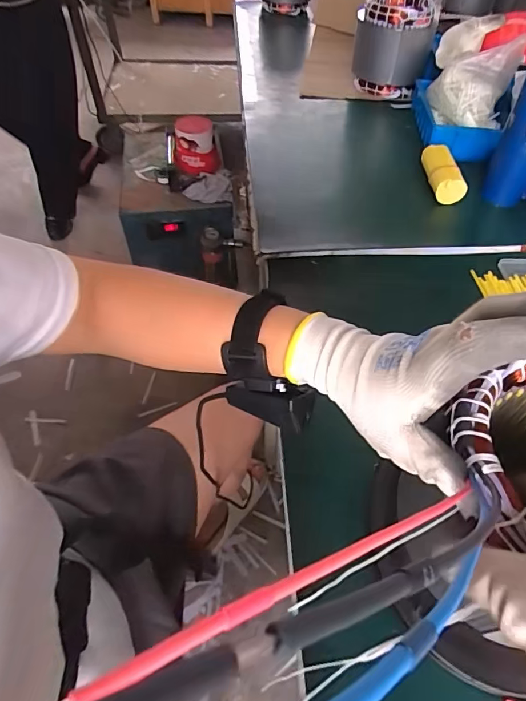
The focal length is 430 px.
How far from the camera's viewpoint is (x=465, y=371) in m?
0.199

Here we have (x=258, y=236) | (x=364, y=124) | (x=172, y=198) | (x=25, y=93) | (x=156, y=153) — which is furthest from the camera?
(x=25, y=93)

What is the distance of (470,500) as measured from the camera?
224mm

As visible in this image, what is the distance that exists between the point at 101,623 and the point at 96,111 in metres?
2.060

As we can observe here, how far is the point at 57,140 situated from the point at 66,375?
42.51 inches

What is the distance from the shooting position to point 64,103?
166.5 cm

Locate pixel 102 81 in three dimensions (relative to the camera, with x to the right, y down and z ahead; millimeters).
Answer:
(-683, -1195, 1854)

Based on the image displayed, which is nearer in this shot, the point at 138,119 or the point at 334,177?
the point at 334,177

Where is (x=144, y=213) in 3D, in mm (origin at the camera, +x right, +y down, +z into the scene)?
(-322, -403, 1238)

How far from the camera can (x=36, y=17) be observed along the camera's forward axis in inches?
55.47

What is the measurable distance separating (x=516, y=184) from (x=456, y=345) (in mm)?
568

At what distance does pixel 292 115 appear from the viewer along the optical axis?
2.601 ft

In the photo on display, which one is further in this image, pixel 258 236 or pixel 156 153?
pixel 156 153

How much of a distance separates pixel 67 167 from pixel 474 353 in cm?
206.8

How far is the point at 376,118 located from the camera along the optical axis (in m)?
0.794

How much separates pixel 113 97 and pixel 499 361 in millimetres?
2160

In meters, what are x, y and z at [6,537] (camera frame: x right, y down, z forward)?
(-0.136, 0.097, 0.267)

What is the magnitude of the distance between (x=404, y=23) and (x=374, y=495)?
0.843 metres

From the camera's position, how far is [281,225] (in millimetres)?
592

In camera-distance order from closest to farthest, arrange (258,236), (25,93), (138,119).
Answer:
1. (258,236)
2. (25,93)
3. (138,119)

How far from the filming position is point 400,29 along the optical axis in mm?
745

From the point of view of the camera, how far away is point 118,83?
2273 millimetres

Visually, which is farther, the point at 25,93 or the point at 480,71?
the point at 25,93
